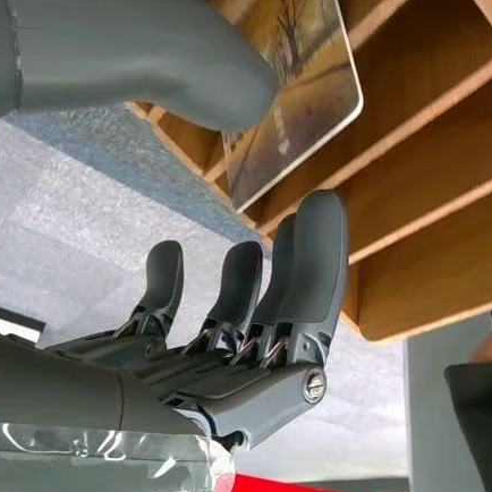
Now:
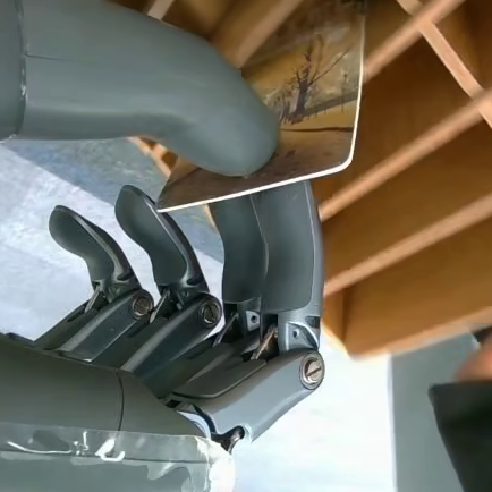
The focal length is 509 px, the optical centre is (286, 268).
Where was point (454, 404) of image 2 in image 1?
[470, 385]
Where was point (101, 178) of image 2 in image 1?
[114, 158]
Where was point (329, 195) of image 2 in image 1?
[345, 164]
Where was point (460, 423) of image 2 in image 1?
[477, 404]
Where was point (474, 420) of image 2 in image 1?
out of view
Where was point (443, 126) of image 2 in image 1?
[472, 74]
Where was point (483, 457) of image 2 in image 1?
out of view
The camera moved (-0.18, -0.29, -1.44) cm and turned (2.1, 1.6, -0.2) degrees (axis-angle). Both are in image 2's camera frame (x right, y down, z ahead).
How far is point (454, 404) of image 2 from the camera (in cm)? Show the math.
Match in image 1: (470, 385)
Lens distortion: small
With the camera's turn undone = (470, 385) rotated by (-2.1, -1.6, 0.2) degrees = (455, 404)
Parallax in x = 455 - 454 = 1 px, too small to triangulate
Depth ~ 60.9 cm
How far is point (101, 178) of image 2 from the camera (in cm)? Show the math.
Match in image 1: (114, 158)
Lens distortion: small
With the camera's turn undone = (114, 158) rotated by (-2.1, -1.6, 0.2) degrees = (100, 176)
Parallax in y = 176 - 178 = -2 px, too small to triangulate
Depth ~ 121.3 cm
